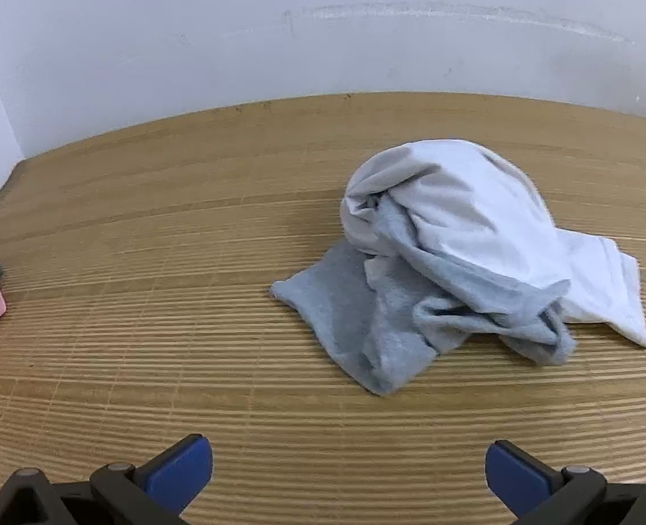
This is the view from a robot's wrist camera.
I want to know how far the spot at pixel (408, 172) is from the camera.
It's roughly 0.271 m from the lens.
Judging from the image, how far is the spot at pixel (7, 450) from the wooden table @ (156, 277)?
roughly 0.178 m
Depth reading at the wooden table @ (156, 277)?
Its depth is about 0.324 m.
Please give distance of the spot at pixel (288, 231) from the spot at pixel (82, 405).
Just about 0.202 m.
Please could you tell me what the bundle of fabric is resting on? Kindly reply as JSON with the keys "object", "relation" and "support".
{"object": "bundle of fabric", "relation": "on", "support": "brown striped surface"}
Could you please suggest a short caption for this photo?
Crumpled cloth before a robot gripper
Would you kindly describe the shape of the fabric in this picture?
It is an irregular, crumpled heap with a rounded top and loose, spread-out edges.
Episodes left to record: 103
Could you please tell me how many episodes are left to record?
103 episodes
